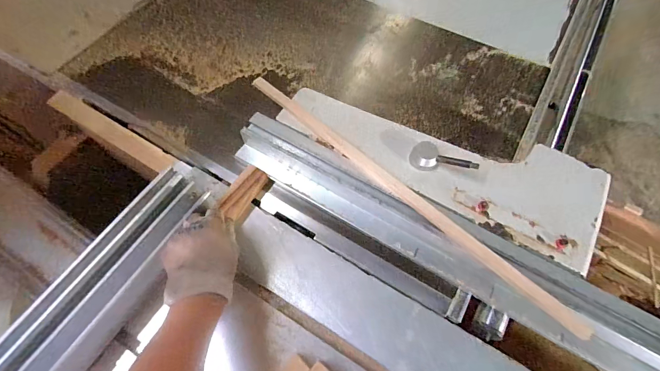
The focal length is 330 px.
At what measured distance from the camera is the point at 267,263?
54.3cm

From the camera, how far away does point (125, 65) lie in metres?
0.751

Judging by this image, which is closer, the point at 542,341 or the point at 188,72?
the point at 542,341

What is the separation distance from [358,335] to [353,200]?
210mm

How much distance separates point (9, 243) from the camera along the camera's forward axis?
67.6 cm

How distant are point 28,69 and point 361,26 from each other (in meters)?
0.766

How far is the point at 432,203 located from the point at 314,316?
0.848 ft

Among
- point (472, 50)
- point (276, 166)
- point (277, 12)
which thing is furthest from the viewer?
point (277, 12)

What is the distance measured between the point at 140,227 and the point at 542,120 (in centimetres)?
75.8

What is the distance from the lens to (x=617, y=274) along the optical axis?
42.06 inches

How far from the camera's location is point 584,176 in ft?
1.778

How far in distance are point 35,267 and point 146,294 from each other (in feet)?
1.053

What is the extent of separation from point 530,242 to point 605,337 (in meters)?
0.155

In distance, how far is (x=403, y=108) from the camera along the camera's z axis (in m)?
0.699

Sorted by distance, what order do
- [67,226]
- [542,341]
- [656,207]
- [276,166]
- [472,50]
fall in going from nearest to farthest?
[542,341], [276,166], [67,226], [472,50], [656,207]

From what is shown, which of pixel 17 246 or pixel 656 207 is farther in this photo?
pixel 656 207

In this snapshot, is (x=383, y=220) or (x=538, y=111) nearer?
(x=383, y=220)

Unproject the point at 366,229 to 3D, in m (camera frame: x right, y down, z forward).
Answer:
(0.062, 0.074, 0.566)

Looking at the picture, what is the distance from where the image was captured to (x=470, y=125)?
66.9 centimetres

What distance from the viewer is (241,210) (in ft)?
1.873

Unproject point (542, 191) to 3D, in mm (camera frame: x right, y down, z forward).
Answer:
(339, 9, 534)

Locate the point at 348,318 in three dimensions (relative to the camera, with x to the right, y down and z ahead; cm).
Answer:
(2.8, 20.6, 51.8)

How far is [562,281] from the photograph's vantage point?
1.584ft
